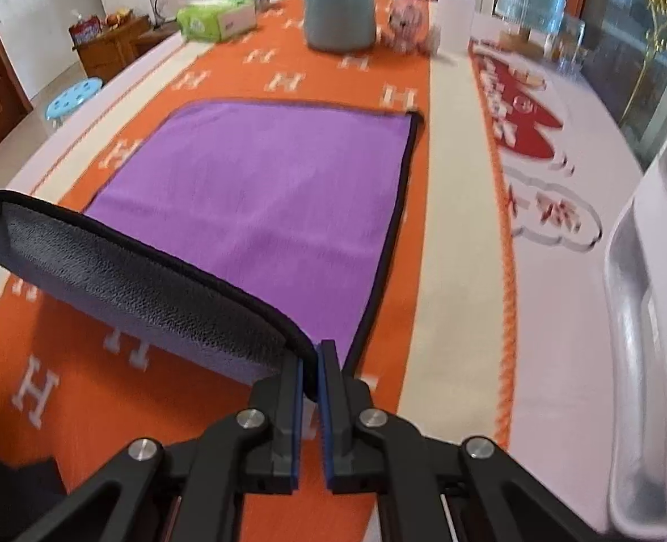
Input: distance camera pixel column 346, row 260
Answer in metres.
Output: 0.244 m
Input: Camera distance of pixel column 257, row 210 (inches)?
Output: 10.6 in
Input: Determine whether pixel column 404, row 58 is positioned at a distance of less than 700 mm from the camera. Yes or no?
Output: yes
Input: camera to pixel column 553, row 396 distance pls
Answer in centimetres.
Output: 19.2 cm
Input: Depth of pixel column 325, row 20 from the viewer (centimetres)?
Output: 40.8 cm
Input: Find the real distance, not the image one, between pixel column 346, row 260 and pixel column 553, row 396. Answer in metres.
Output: 0.178 m
